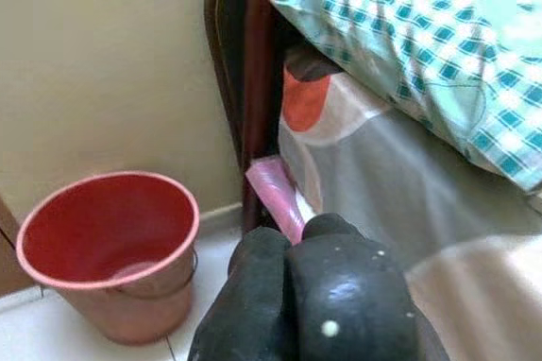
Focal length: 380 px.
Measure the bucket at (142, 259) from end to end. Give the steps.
Actual size ≈ 32.2 cm
Edge pixels: (57, 191), (191, 298)
Apparent size = sqrt((191 - 57)^2 + (298 - 191)^2) = 171 px
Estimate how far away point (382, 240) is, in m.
0.466
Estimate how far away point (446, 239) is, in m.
0.379
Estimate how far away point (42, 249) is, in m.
0.662
